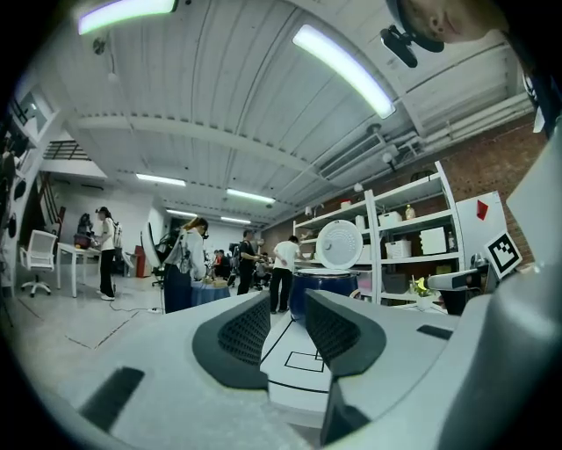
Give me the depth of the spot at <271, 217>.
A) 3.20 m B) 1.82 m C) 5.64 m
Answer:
C) 5.64 m
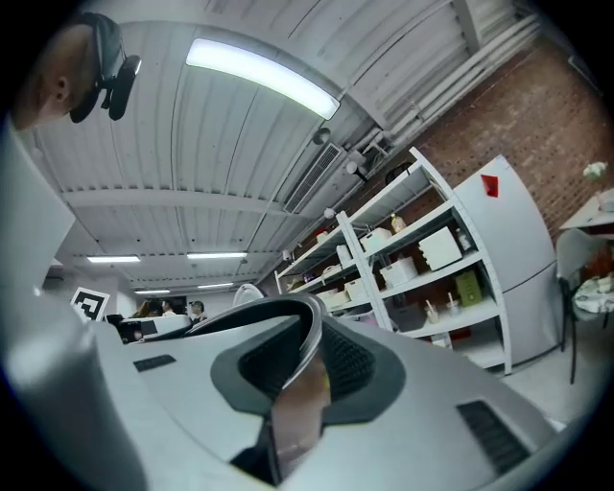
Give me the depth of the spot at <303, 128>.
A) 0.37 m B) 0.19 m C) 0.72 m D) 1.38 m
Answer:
D) 1.38 m
